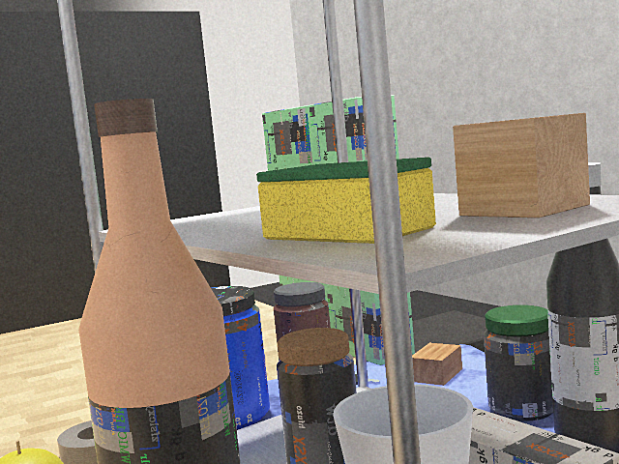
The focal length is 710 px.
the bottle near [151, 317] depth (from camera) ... 34.8 centimetres
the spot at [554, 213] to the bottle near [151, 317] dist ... 23.9 centimetres
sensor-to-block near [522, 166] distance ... 41.1 centimetres
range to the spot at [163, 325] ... 34.9 centimetres
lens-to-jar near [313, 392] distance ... 52.8 centimetres
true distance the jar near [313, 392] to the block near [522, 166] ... 23.0 centimetres
